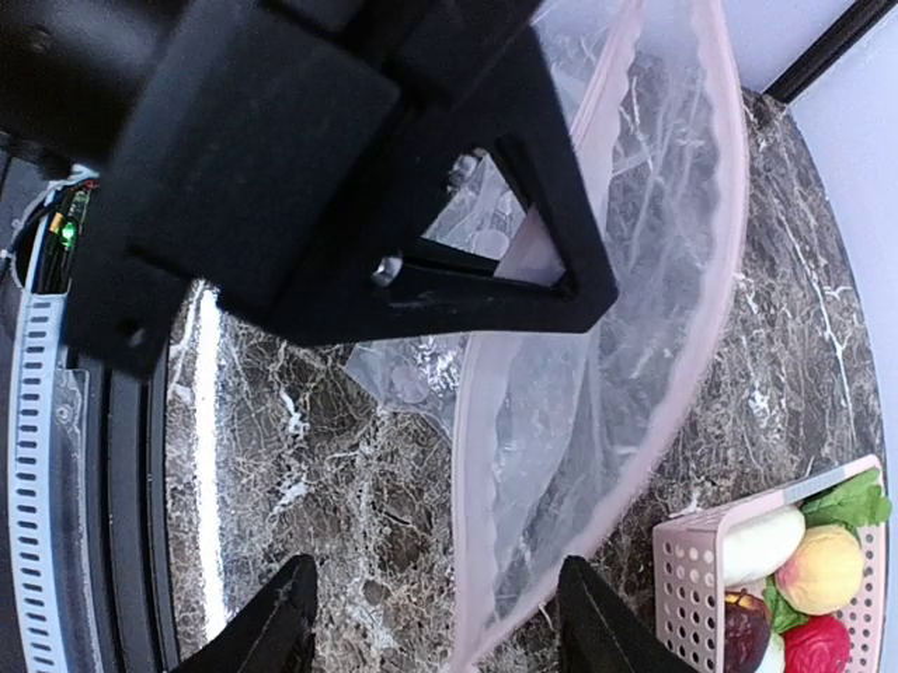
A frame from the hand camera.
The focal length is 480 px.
> Does a forward translation of 7.2 cm carry the gripper's fingertips past the point level with the white radish @ (759, 546)? (yes/no)
No.
> As seen in the frame, on which horizontal side of the fingertips is the white radish @ (759, 546)?
Right.
> Is the gripper located left or right of the pink basket @ (688, 543) in the camera view?
Left.
